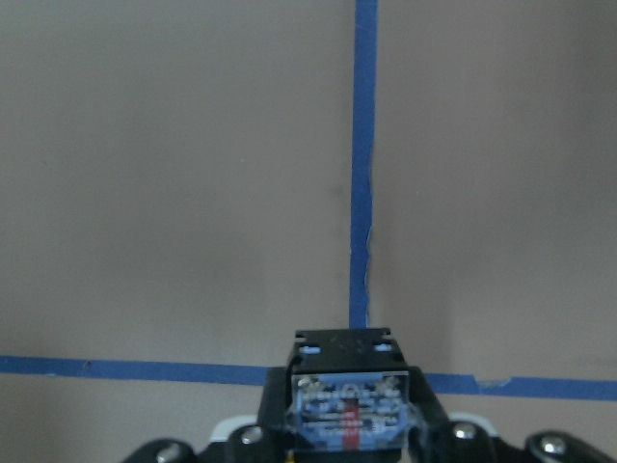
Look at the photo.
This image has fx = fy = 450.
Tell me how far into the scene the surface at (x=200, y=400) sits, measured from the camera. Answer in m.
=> That's 0.219 m.
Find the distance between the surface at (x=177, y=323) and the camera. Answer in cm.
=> I'd say 21.5 cm.
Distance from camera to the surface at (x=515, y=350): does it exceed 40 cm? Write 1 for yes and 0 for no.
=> 0
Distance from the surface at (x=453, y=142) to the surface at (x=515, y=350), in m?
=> Approximately 0.097 m.
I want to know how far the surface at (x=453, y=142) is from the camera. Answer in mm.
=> Around 193 mm.
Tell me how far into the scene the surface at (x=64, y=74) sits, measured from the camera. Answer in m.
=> Its depth is about 0.207 m.
